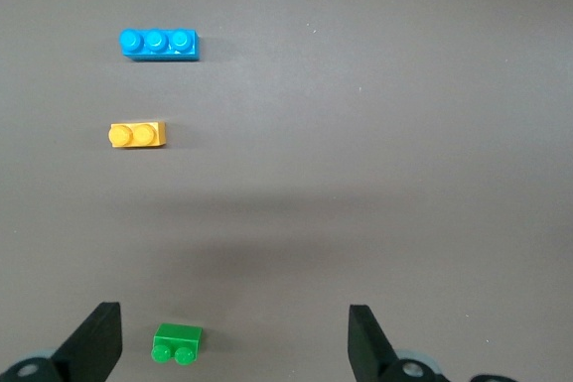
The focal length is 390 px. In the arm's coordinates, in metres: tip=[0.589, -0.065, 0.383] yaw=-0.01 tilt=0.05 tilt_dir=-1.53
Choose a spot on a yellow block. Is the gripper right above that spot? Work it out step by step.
Yellow block: pixel (144, 133)
Going straight down, the gripper lands at: (253, 173)
Offset right in the image ≈ -0.139 m
Offset up in the image ≈ 0.063 m
Image right, in the arm's axes = (cos(yaw), sin(yaw)) = (cos(-0.01), sin(-0.01)) = (1.000, -0.010)
Image up, in the arm's axes = (-sin(yaw), cos(yaw)) = (0.010, 1.000)
Move = offset right × image right + offset up × image up = -0.139 × (1.000, -0.010) + 0.063 × (0.010, 1.000) = (-0.138, 0.064) m
New position = tip + move = (0.589, -0.065) + (-0.138, 0.064) = (0.451, -0.001) m
Length of the move = √((-0.138)² + 0.064²) = 0.152 m
Lined up (within 0.02 m)? 0.152 ≥ 0.02, so no
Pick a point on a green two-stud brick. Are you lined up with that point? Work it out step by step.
Green two-stud brick: pixel (175, 341)
Going straight down, the gripper lands at: (253, 173)
Offset right in the image ≈ -0.115 m
Offset up in the image ≈ -0.228 m
Image right, in the arm's axes = (cos(yaw), sin(yaw)) = (cos(-0.01), sin(-0.01)) = (1.000, -0.010)
Image up, in the arm's axes = (-sin(yaw), cos(yaw)) = (0.010, 1.000)
Move = offset right × image right + offset up × image up = -0.115 × (1.000, -0.010) + (-0.228) × (0.010, 1.000) = (-0.117, -0.227) m
New position = tip + move = (0.589, -0.065) + (-0.117, -0.227) = (0.472, -0.292) m
Length of the move = √((-0.117)² + (-0.227)²) = 0.255 m
Lined up (within 0.02 m)? 0.255 ≥ 0.02, so no
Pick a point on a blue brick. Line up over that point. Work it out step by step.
Blue brick: pixel (153, 44)
Going straight down, the gripper lands at: (253, 173)
Offset right in the image ≈ -0.122 m
Offset up in the image ≈ 0.174 m
Image right, in the arm's axes = (cos(yaw), sin(yaw)) = (cos(-0.01), sin(-0.01)) = (1.000, -0.010)
Image up, in the arm's axes = (-sin(yaw), cos(yaw)) = (0.010, 1.000)
Move = offset right × image right + offset up × image up = -0.122 × (1.000, -0.010) + 0.174 × (0.010, 1.000) = (-0.120, 0.175) m
New position = tip + move = (0.589, -0.065) + (-0.120, 0.175) = (0.469, 0.110) m
Length of the move = √((-0.120)² + 0.175²) = 0.212 m
Already lined up (within 0.02 m)? 0.212 ≥ 0.02, so no
